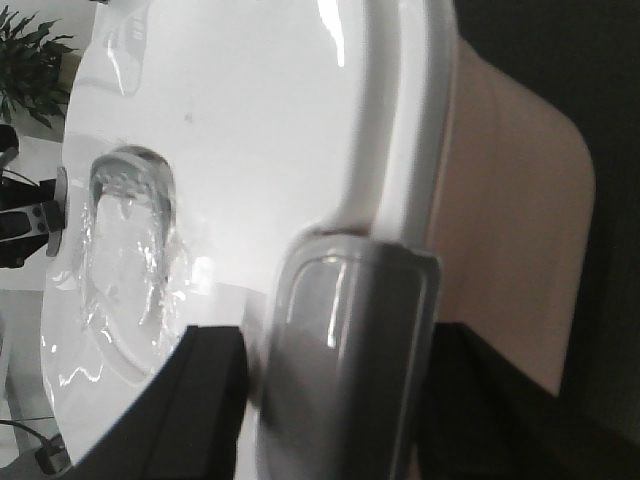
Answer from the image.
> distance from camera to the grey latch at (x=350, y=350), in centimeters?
8.6
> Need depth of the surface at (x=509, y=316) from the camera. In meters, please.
0.147
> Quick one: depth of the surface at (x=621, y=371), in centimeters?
19.1
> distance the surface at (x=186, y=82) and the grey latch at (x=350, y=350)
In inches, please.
4.0
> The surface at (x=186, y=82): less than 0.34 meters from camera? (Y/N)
Y.
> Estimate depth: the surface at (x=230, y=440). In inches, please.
3.2
